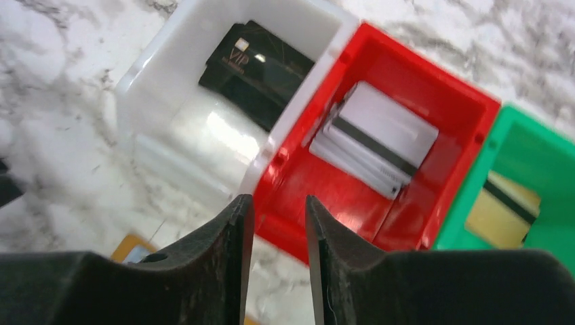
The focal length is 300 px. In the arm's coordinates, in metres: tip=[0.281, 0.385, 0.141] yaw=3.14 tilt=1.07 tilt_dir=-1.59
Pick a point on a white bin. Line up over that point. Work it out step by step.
White bin: pixel (190, 137)
Going straight down, the gripper lands at: (280, 211)
Gap right in the picture ~ -0.085 m
Gap up in the picture ~ 0.071 m
Picture right, in the arm's axes = (cos(yaw), sin(yaw)) = (cos(3.14), sin(3.14)) = (-1.000, 0.002)
Picture up, in the arm's axes = (-sin(yaw), cos(yaw)) = (-0.002, -1.000)
Move = gap right * picture right + gap up * picture up = -0.085 * (-1.000, 0.002) + 0.071 * (-0.002, -1.000) = (0.085, -0.071) m
Target = tip + move = (0.281, 0.385) + (0.085, -0.071) = (0.366, 0.314) m
Length of the move = sqrt(0.085**2 + (-0.071)**2) = 0.111 m
Lined up before the move (within 0.02 m)? 0.111 >= 0.02, so no
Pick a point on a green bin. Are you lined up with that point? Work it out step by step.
Green bin: pixel (527, 154)
Going straight down, the gripper lands at: (280, 211)
Gap right in the picture ~ 0.195 m
Gap up in the picture ~ 0.040 m
Picture right, in the arm's axes = (cos(yaw), sin(yaw)) = (cos(3.14), sin(3.14)) = (-1.000, 0.002)
Picture up, in the arm's axes = (-sin(yaw), cos(yaw)) = (-0.002, -1.000)
Move = gap right * picture right + gap up * picture up = 0.195 * (-1.000, 0.002) + 0.040 * (-0.002, -1.000) = (-0.195, -0.040) m
Target = tip + move = (0.281, 0.385) + (-0.195, -0.040) = (0.086, 0.345) m
Length of the move = sqrt((-0.195)**2 + (-0.040)**2) = 0.199 m
Lined up (within 0.02 m)? 0.199 >= 0.02, so no
